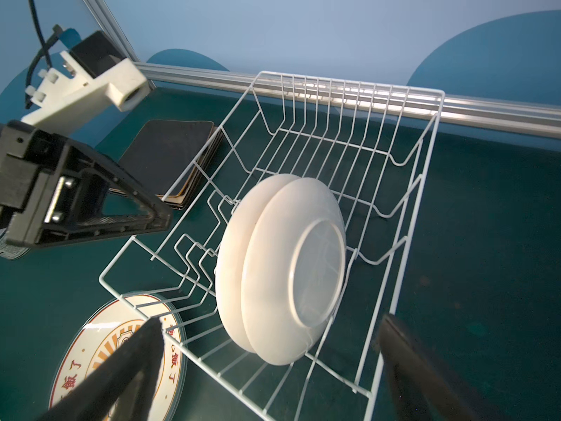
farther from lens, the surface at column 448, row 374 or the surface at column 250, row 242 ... The surface at column 250, row 242
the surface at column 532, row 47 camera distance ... 33 centimetres
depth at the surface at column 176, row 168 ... 48 centimetres
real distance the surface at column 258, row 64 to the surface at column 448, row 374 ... 60 centimetres
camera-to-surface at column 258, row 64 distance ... 53 centimetres
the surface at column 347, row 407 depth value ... 30 centimetres
